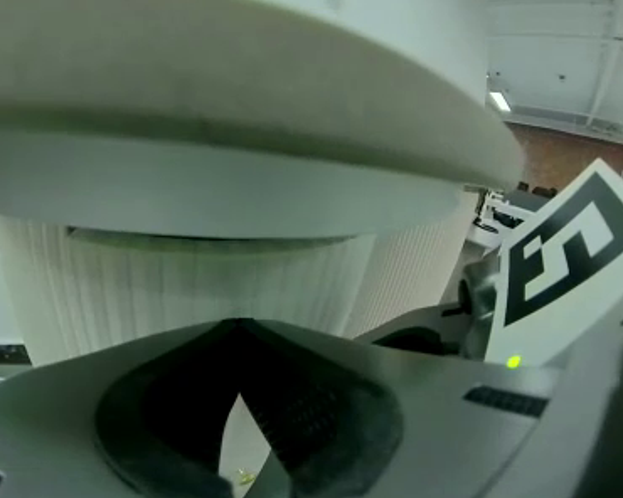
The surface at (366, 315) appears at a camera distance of 83 centimetres.
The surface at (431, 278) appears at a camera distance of 74 centimetres.
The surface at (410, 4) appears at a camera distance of 85 centimetres.
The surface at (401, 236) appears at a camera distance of 69 centimetres.
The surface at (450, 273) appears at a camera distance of 78 centimetres.
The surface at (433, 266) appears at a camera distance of 72 centimetres.
